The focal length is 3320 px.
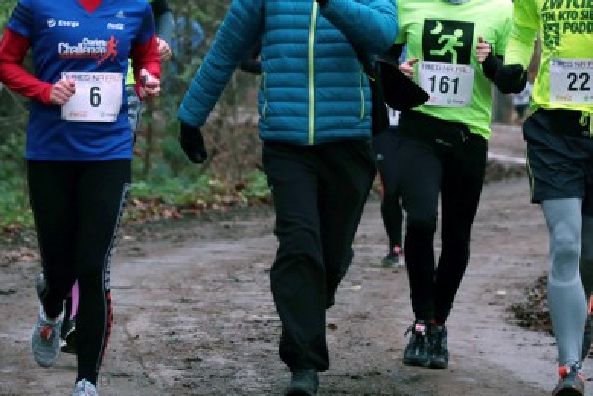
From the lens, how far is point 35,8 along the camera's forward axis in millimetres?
13059

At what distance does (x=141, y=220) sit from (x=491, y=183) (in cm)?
1502

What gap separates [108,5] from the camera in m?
13.2

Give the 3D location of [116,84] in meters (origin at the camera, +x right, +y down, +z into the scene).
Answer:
(-0.71, -0.45, 13.07)

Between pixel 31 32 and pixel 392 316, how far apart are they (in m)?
6.95

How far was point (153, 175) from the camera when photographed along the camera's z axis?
126 feet

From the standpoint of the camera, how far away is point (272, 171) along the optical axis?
1436 cm

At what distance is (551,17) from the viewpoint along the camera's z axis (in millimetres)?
14461

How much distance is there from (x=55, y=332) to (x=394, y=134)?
3.23m

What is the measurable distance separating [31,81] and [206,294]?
26.6 feet

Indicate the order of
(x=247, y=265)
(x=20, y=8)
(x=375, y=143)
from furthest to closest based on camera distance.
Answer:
(x=247, y=265), (x=375, y=143), (x=20, y=8)

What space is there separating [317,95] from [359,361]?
98.4 inches

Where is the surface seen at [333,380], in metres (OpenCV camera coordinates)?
(0.17, 0.83, 15.10)

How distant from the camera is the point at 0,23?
29561 millimetres

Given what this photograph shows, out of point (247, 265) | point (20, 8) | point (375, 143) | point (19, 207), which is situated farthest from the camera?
point (19, 207)

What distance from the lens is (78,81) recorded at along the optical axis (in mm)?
12991

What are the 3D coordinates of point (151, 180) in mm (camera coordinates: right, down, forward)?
(-1664, -202, 38128)

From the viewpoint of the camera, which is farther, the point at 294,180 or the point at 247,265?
the point at 247,265

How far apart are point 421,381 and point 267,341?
202cm

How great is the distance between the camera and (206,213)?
34262mm

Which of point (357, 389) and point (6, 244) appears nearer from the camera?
point (357, 389)

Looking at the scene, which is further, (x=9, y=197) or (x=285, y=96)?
(x=9, y=197)

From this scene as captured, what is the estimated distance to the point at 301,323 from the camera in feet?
46.1
